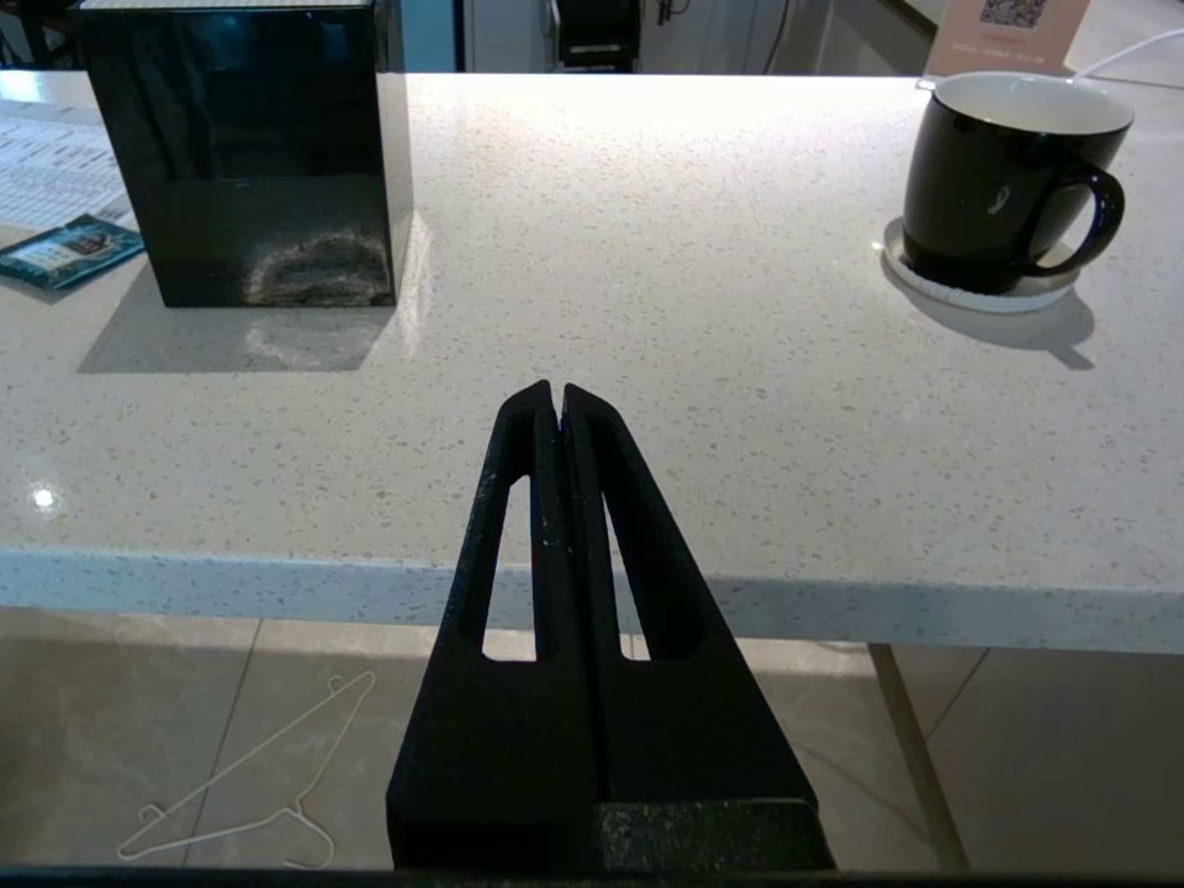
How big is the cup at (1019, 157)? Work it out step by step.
True span: about 12.2 cm
Endpoints: (1004, 291), (1029, 74)
Apparent span = sqrt((1029 - 1004)^2 + (291 - 74)^2) = 218 px
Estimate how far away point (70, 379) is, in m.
0.41
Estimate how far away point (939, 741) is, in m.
1.14
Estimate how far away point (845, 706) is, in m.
1.25
